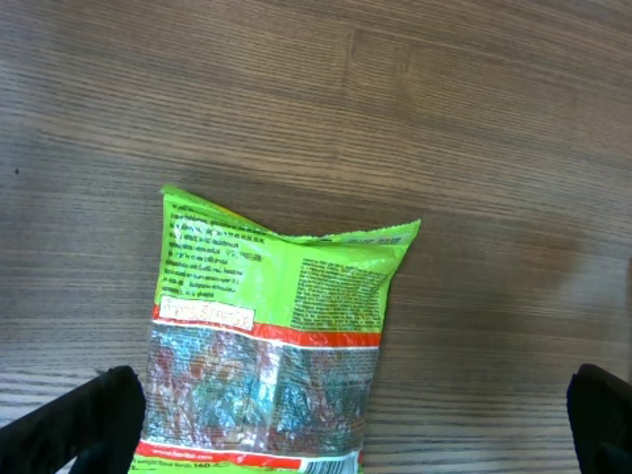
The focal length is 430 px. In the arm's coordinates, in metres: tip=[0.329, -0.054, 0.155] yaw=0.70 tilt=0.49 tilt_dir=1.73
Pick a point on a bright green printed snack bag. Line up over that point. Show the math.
Bright green printed snack bag: at (270, 298)
Where the gripper would land: (286, 291)
Offset right in the image: about -0.008 m
Offset up in the image: about -0.004 m
Image right, in the arm's axes = (cos(yaw), sin(yaw)) = (cos(0.70), sin(0.70)) = (0.765, 0.644)
Image up, in the arm's axes = (-sin(yaw), cos(yaw)) = (-0.644, 0.765)
Move = offset right * image right + offset up * image up = -0.008 * (0.765, 0.644) + (-0.004) * (-0.644, 0.765) = (-0.004, -0.008) m
Goal = tip + move = (0.329, -0.054) + (-0.004, -0.008) = (0.325, -0.062) m
Length of the move = sqrt((-0.004)^2 + (-0.008)^2) = 0.009 m
Lined up before the move (within 0.02 m)? 0.009 < 0.02, so yes
